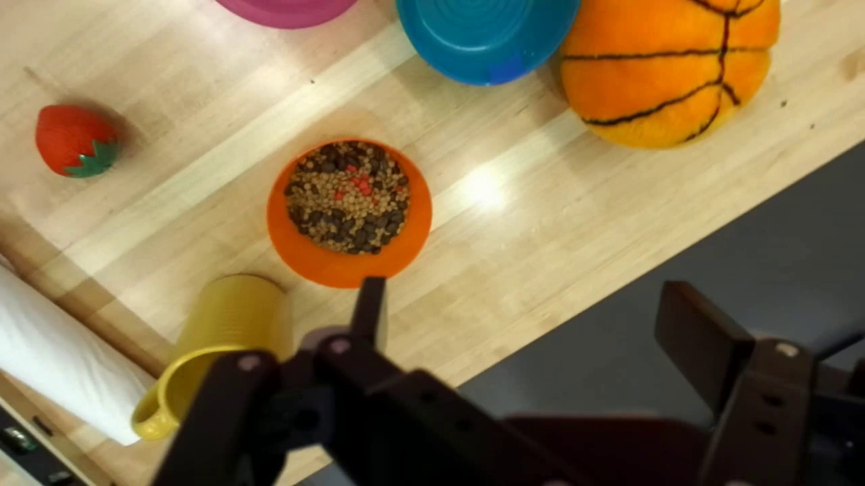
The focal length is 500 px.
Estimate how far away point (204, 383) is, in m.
0.10
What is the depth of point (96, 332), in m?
0.41
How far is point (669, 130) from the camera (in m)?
0.32
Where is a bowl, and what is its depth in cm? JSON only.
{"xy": [331, 266], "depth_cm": 40.0}
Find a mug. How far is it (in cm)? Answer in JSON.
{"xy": [236, 313], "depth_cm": 36.9}
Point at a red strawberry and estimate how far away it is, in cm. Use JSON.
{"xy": [76, 141], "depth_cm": 30.8}
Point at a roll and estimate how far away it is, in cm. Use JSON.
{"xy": [55, 358], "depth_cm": 37.0}
